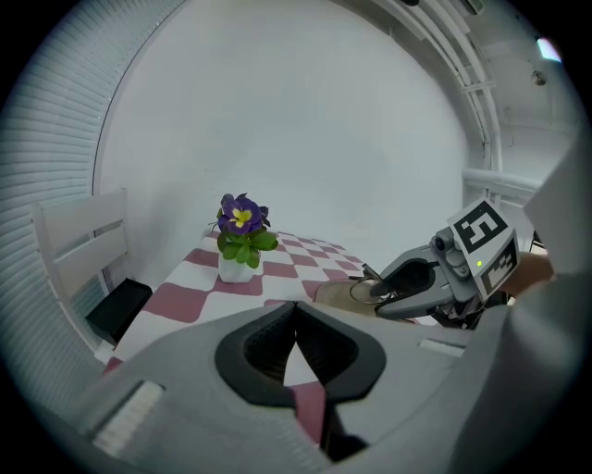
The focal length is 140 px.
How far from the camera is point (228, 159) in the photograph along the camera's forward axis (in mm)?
516

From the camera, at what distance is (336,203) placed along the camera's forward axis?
2.298ft

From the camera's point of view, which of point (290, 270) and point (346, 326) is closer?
point (346, 326)

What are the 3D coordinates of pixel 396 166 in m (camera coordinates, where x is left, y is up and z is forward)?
(-0.647, 0.453, 0.725)

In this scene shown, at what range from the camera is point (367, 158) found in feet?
2.177

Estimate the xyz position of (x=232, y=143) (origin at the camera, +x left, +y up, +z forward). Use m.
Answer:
(0.265, 0.397, 0.497)

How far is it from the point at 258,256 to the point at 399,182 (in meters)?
1.013

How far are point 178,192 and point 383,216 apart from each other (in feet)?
3.734

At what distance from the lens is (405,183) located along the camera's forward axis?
0.788 meters

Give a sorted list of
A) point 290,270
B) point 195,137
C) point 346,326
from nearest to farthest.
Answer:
1. point 346,326
2. point 290,270
3. point 195,137

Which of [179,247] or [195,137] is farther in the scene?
[179,247]

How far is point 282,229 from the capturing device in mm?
671

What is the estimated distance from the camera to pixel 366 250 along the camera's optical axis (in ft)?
2.840

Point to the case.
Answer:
(338, 293)

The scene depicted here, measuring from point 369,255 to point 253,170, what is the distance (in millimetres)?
873

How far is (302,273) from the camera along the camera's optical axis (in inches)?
13.58

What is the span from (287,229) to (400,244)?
3.064ft

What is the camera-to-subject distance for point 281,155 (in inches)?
22.16
